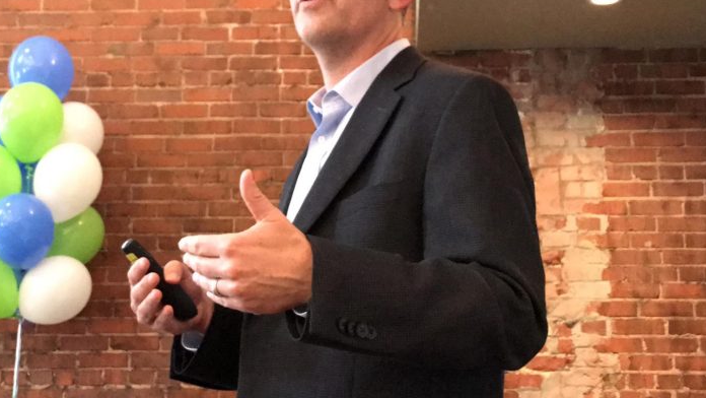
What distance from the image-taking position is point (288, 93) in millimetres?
3970

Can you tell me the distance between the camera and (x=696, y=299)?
3.85 metres

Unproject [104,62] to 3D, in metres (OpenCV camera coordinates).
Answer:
(-1.10, -0.60, 4.02)

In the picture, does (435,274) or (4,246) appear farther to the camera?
(4,246)

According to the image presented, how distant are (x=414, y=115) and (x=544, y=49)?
2.98 metres

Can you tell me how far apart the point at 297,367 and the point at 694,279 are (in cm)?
308

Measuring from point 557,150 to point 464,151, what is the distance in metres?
2.94

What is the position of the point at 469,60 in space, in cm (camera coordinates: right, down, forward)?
(51, -61, 404)

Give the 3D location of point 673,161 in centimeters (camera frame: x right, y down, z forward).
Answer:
(138, -16, 396)

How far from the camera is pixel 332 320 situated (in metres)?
0.97

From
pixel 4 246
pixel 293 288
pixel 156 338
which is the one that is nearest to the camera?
pixel 293 288

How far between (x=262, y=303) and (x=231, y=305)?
0.12 feet

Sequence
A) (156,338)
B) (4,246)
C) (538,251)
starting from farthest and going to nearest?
(156,338)
(4,246)
(538,251)

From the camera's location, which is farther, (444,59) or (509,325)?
(444,59)

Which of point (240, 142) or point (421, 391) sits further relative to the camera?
point (240, 142)

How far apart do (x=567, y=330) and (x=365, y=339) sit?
3016mm

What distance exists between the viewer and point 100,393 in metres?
3.77

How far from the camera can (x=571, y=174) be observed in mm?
3971

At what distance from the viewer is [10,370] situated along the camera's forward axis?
12.5ft

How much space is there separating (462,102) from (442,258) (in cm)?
24

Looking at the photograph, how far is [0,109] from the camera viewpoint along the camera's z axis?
129 inches

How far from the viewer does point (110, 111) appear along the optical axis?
3987 mm

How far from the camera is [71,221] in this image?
3.45 m
